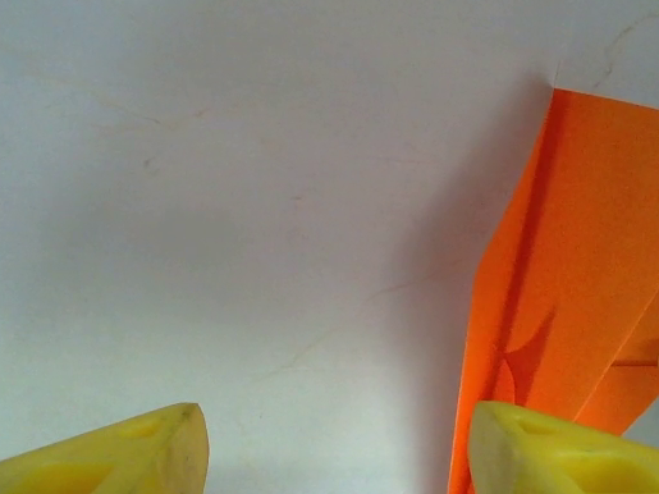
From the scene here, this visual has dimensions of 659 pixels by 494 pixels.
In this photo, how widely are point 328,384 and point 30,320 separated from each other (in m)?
0.098

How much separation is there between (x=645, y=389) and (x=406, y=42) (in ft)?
0.580

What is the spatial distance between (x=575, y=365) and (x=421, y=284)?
7.5 cm

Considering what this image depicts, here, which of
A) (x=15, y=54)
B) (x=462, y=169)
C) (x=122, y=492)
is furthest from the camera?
(x=462, y=169)

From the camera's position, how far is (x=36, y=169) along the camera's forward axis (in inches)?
6.00

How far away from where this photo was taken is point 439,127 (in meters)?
0.188

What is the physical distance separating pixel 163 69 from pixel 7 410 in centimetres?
11.6

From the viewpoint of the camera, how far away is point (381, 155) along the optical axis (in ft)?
0.598

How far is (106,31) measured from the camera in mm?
157

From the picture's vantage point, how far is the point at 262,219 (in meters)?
0.171

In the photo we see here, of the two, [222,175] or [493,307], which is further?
[493,307]

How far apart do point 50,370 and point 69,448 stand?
9.4 cm

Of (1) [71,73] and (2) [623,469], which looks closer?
(2) [623,469]

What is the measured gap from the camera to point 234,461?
0.558 ft

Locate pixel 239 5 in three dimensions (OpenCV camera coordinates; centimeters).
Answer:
(-3.0, -8.1, 16.8)

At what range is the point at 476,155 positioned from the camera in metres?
0.192

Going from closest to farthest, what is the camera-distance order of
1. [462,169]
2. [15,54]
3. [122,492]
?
[122,492] → [15,54] → [462,169]

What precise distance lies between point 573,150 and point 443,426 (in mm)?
119

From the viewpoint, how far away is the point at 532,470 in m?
0.066

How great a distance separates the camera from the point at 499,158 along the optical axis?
0.640ft

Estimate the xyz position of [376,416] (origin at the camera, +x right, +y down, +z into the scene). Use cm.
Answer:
(1.7, 6.2, 18.3)

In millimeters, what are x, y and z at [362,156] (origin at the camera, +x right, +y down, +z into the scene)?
(12, -32, 180)
